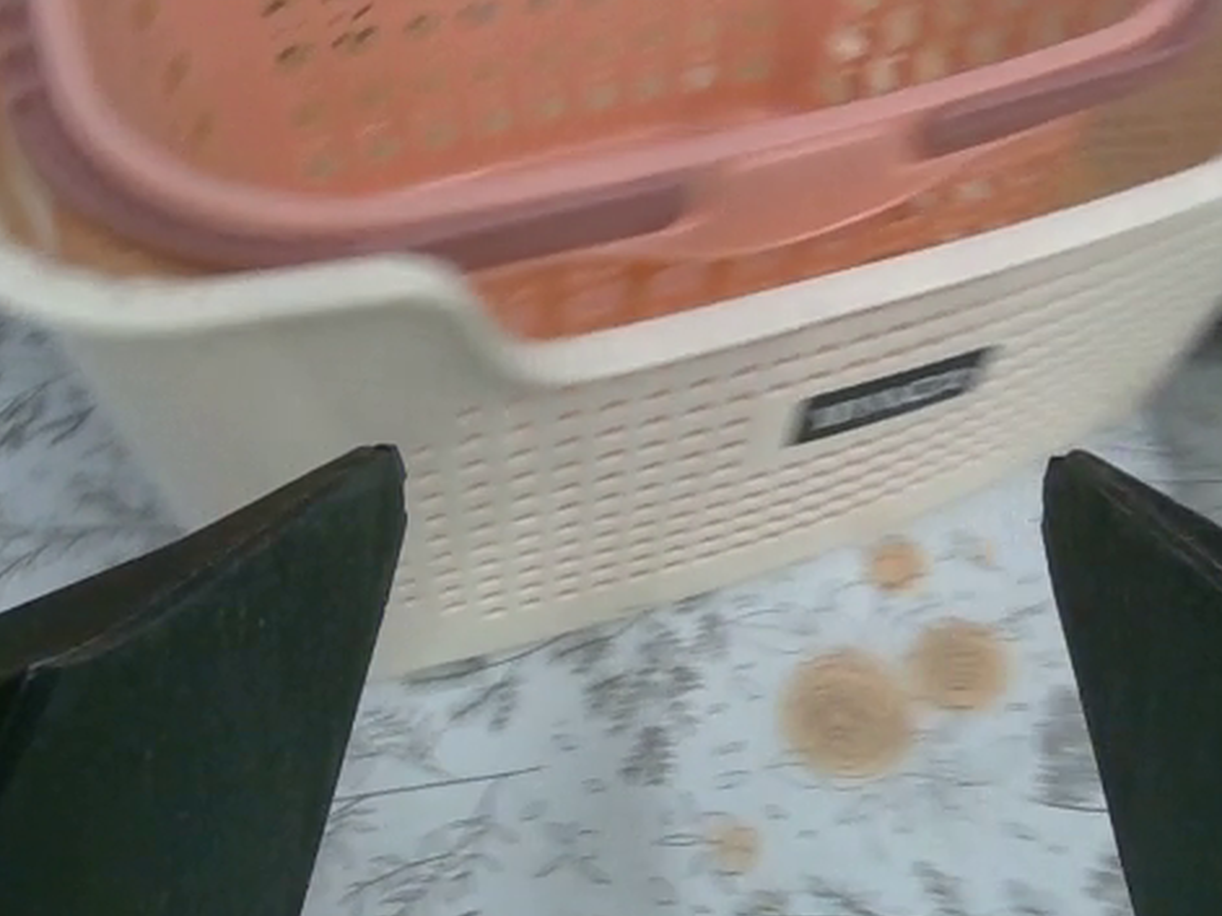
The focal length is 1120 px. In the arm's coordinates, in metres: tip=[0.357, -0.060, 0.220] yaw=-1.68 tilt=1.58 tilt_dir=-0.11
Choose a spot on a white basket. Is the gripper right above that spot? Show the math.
White basket: pixel (618, 486)
Spot straight below the gripper: (647, 877)
Error right in the picture ≈ -0.016 m
Error up in the picture ≈ 0.063 m
Picture right, in the arm's axes = (cos(yaw), sin(yaw)) = (cos(-1.68), sin(-1.68)) = (-0.109, -0.994)
Picture up, in the arm's axes = (-sin(yaw), cos(yaw)) = (0.994, -0.109)
Move = error right × picture right + error up × picture up = -0.016 × (-0.109, -0.994) + 0.063 × (0.994, -0.109) = (0.064, 0.009) m
Goal = tip + move = (0.357, -0.060) + (0.064, 0.009) = (0.421, -0.051) m
Distance to move = √(0.064² + 0.009²) = 0.065 m
Lined up (within 0.02 m)? 0.065 ≥ 0.02, so no
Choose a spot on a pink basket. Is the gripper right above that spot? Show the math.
Pink basket: pixel (489, 3)
Spot straight below the gripper: (647, 877)
Error right in the picture ≈ -0.076 m
Error up in the picture ≈ 0.260 m
Picture right, in the arm's axes = (cos(yaw), sin(yaw)) = (cos(-1.68), sin(-1.68)) = (-0.109, -0.994)
Picture up, in the arm's axes = (-sin(yaw), cos(yaw)) = (0.994, -0.109)
Move = error right × picture right + error up × picture up = -0.076 × (-0.109, -0.994) + 0.260 × (0.994, -0.109) = (0.267, 0.047) m
Goal = tip + move = (0.357, -0.060) + (0.267, 0.047) = (0.624, -0.013) m
Distance to move = √(0.267² + 0.047²) = 0.271 m
Lined up (within 0.02 m)? 0.271 ≥ 0.02, so no
